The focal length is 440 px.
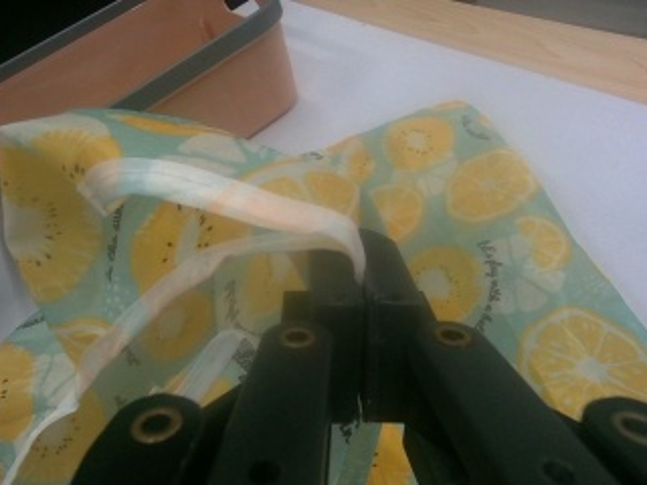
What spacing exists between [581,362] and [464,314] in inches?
2.00

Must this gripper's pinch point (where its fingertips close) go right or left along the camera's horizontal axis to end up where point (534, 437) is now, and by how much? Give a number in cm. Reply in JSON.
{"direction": "right", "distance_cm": 1.9}

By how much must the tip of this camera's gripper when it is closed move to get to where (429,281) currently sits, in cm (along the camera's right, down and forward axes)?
(5.0, 1.4, 11.7)

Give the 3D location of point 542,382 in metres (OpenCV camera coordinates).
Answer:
(0.088, 0.056, 0.179)

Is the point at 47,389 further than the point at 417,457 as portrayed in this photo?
Yes

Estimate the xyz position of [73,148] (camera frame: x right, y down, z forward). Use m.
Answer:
(-0.068, -0.026, 0.117)

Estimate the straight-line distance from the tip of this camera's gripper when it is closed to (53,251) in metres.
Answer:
0.104

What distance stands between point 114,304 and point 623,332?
0.198m

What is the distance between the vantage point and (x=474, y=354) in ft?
0.220

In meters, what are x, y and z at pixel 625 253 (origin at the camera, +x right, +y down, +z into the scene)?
(0.154, 0.006, 0.227)

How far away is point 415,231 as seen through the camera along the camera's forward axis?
25.3 cm

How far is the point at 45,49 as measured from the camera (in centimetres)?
40.0

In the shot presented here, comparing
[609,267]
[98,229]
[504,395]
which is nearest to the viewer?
[504,395]

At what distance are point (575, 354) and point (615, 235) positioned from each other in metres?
0.088

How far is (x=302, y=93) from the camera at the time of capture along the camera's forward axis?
38.8cm

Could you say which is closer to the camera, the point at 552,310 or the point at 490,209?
the point at 552,310

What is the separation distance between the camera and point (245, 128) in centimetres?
36.0

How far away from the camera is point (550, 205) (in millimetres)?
232

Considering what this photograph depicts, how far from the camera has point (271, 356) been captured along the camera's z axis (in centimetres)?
6.7

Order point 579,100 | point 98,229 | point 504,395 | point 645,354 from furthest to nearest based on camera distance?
point 579,100 > point 645,354 > point 98,229 > point 504,395

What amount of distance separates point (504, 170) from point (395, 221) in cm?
6.7

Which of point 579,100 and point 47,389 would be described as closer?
point 47,389

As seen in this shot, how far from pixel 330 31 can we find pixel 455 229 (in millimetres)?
293

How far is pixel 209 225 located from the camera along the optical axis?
118 millimetres

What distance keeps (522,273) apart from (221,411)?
7.50 inches

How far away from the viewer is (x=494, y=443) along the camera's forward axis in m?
0.050

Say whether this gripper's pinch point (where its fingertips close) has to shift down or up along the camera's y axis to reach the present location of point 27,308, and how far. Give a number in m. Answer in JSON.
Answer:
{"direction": "down", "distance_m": 0.041}
